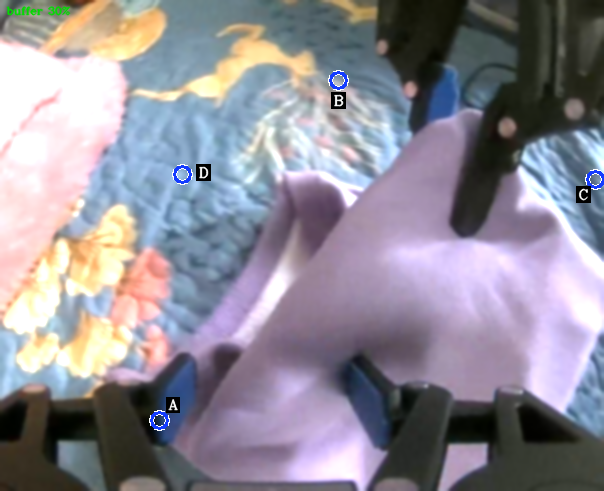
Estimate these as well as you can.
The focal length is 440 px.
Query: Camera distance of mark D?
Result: 25.7 centimeters
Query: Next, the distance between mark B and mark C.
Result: 23.0 centimeters
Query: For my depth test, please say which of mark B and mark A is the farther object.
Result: Mark B
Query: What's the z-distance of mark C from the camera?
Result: 29.6 centimeters
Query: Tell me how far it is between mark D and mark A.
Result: 19.0 centimeters
